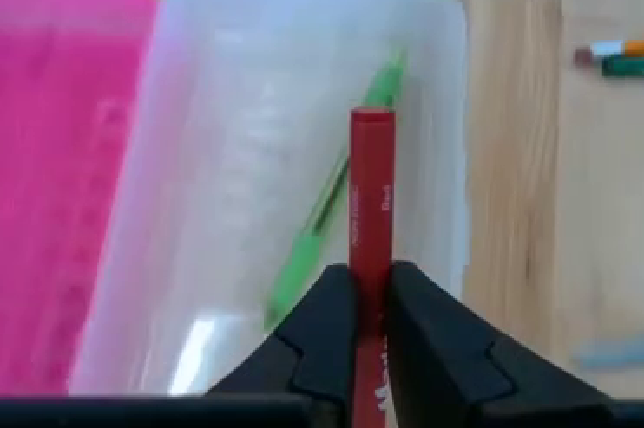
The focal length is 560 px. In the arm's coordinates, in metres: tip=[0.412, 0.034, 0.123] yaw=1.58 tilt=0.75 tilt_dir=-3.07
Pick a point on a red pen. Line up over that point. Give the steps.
Red pen: pixel (368, 198)
Spot straight below the gripper: (375, 292)
Gap right in the picture ≈ -0.002 m
Gap up in the picture ≈ 0.010 m
Picture right, in the arm's axes = (cos(yaw), sin(yaw)) = (cos(1.58), sin(1.58)) = (-0.009, 1.000)
Picture up, in the arm's axes = (-sin(yaw), cos(yaw)) = (-1.000, -0.009)
Move = gap right × picture right + gap up × picture up = -0.002 × (-0.009, 1.000) + 0.010 × (-1.000, -0.009) = (-0.010, -0.002) m
Target = tip + move = (0.412, 0.034) + (-0.010, -0.002) = (0.402, 0.032) m
Distance to move = √((-0.010)² + (-0.002)²) = 0.010 m
Lined up to begin with (within 0.02 m)? 0.010 < 0.02, so yes
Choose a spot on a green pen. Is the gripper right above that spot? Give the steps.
Green pen: pixel (325, 215)
Spot straight below the gripper: (375, 292)
Gap right in the picture ≈ -0.016 m
Gap up in the picture ≈ 0.060 m
Picture right, in the arm's axes = (cos(yaw), sin(yaw)) = (cos(1.58), sin(1.58)) = (-0.009, 1.000)
Picture up, in the arm's axes = (-sin(yaw), cos(yaw)) = (-1.000, -0.009)
Move = gap right × picture right + gap up × picture up = -0.016 × (-0.009, 1.000) + 0.060 × (-1.000, -0.009) = (-0.060, -0.017) m
Target = tip + move = (0.412, 0.034) + (-0.060, -0.017) = (0.352, 0.017) m
Distance to move = √((-0.060)² + (-0.017)²) = 0.062 m
Lined up (within 0.02 m)? 0.062 ≥ 0.02, so no
